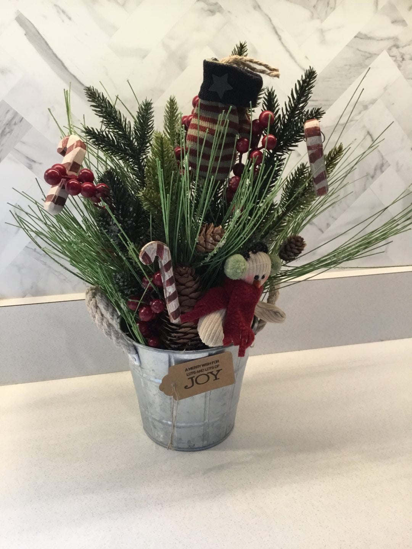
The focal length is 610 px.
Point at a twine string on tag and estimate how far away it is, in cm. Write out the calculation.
Position in the image: (173, 414)
Opposite edges: (171, 449), (175, 383)
Apparent size = sqrt((175 - 171)^2 + (449 - 383)^2) = 66 px
Real size ≈ 7.9 cm
Depth = focal length * real size / apparent size = 610 * 7.9 / 66 = 73.0 cm
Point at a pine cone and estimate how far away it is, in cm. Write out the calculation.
Position in the image: (187, 304)
Opposite edges: (180, 350), (188, 267)
Apparent size = sqrt((188 - 180)^2 + (350 - 267)^2) = 83 px
Real size ≈ 9.4 cm
Depth = focal length * real size / apparent size = 610 * 9.4 / 83 = 69.1 cm
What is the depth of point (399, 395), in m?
0.89
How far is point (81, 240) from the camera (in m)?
0.66
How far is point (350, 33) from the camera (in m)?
0.91
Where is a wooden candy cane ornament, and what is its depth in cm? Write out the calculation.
Position in the image: (72, 168)
Opposite edges: (52, 214), (77, 135)
Apparent size = sqrt((77 - 52)^2 + (214 - 135)^2) = 83 px
Real size ≈ 8.4 cm
Depth = focal length * real size / apparent size = 610 * 8.4 / 83 = 61.7 cm
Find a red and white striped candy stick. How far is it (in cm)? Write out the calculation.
Position in the image: (165, 275)
Opposite edges: (152, 243), (179, 323)
Apparent size = sqrt((179 - 152)^2 + (323 - 243)^2) = 84 px
Real size ≈ 8.6 cm
Depth = focal length * real size / apparent size = 610 * 8.6 / 84 = 62.5 cm
